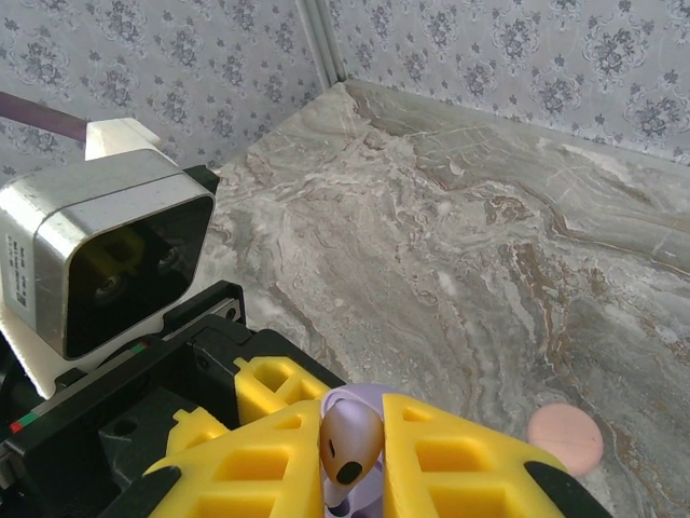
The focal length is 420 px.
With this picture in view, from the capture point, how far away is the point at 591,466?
28.7cm

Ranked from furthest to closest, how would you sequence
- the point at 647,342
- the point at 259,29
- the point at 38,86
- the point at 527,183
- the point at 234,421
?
the point at 259,29 > the point at 38,86 > the point at 527,183 > the point at 647,342 > the point at 234,421

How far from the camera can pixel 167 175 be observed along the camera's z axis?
105 millimetres

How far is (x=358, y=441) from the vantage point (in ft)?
0.27

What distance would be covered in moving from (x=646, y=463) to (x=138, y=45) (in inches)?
28.67

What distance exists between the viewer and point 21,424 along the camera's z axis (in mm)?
108

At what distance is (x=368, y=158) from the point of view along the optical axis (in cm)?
60.4

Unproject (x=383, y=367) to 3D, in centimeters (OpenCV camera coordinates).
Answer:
(3.4, 10.0, 39.0)

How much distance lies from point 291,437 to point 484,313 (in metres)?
0.36

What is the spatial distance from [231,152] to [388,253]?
418 millimetres

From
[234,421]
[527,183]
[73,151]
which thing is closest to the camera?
[234,421]

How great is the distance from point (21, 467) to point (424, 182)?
495mm

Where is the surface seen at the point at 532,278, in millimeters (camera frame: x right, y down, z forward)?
(181, 19, 410)

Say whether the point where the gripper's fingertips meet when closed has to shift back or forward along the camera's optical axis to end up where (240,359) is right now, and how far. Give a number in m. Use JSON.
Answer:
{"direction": "forward", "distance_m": 0.045}

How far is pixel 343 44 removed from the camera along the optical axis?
759 mm

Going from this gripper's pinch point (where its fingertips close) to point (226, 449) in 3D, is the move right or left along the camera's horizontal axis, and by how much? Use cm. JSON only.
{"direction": "left", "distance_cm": 2.1}

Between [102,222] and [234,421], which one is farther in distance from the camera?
[234,421]

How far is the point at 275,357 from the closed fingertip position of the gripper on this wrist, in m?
0.06

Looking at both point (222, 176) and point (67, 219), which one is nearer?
point (67, 219)

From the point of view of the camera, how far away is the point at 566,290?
0.39 meters

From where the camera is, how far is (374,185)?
56.1cm

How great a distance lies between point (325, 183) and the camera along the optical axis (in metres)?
0.59

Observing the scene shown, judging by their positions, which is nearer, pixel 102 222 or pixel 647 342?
pixel 102 222

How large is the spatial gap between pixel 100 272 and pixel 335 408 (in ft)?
0.19

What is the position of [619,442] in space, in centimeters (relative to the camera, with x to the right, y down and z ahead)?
(20.0, 13.4, 30.5)

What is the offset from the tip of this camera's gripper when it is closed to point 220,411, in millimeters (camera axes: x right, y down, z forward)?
(-44, 17, 50)

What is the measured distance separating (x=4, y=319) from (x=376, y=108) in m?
0.65
